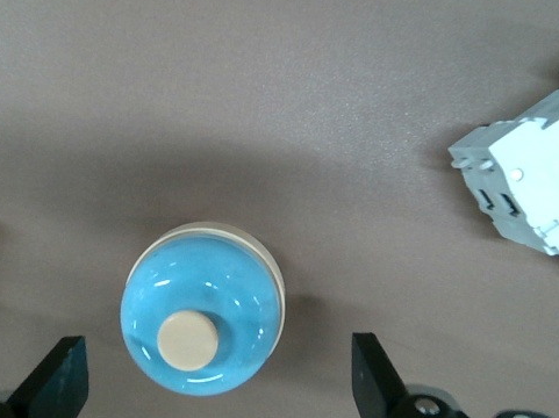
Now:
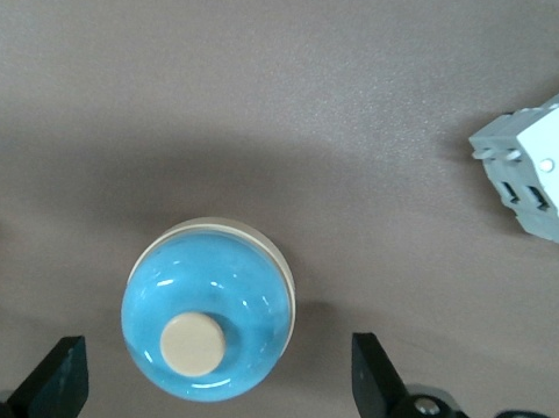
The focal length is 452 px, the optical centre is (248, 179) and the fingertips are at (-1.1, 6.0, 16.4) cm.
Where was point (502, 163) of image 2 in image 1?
[477, 172]
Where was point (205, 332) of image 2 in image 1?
[199, 330]
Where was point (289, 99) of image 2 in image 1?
[280, 110]
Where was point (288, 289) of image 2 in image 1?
[278, 289]
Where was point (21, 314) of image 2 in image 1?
[25, 313]
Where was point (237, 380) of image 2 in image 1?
[229, 375]
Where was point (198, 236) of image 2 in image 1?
[193, 239]
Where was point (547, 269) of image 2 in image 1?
[522, 272]
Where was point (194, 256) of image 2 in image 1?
[189, 258]
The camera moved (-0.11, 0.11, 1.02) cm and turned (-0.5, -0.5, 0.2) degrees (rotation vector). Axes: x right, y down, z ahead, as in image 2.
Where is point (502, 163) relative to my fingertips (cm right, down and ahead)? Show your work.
Same point in image 1: (477, 172)
Lens distortion: small
Corrected for the turn = (477, 172) rotated by (0.5, 0.5, -0.2) degrees = (482, 167)
Shift in x = 482 - 502 = -20 px
Pixels from centre = 482 - 248 = 234 px
Depth = (focal length · move right - pixels from centre · move ahead) / shift = (452 · (-0.11) - 234 · 1.02) / (-20) = (-49.72 - 238.68) / (-20) = -288.4 / (-20) = 14.4 cm
Right of the camera = (x - centre x) · depth / focal length = (502 - 248) · 14.4 / 452 = 8.1 cm
Down from the camera = (y - centre y) · depth / focal length = (163 - 179) · 14.4 / 452 = -0.5 cm
Offset = (right, down, depth) - fingertips = (8.1, -0.5, 14.4) - (-1.1, 6.0, 16.4) = (9.2, -6.5, -2.0) cm
Would the fingertips close on that exact spot? no
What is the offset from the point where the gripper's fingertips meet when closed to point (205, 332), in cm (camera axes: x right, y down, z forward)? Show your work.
Same point in image 1: (199, 330)
Lens distortion: small
Corrected for the turn = (199, 330) rotated by (0.5, 0.5, -0.2) degrees = (204, 326)
Shift in y = 326 - 332 = -6 px, too small to triangulate
Depth by eye ≈ 13.4 cm
Right of the camera = (x - centre x) · depth / focal length = (205 - 248) · 13.4 / 452 = -1.3 cm
Down from the camera = (y - centre y) · depth / focal length = (332 - 179) · 13.4 / 452 = 4.5 cm
Offset = (right, down, depth) - fingertips = (-1.3, 4.5, 13.4) - (-1.1, 6.0, 16.4) = (-0.2, -1.5, -3.0) cm
Would the fingertips close on that exact spot? maybe
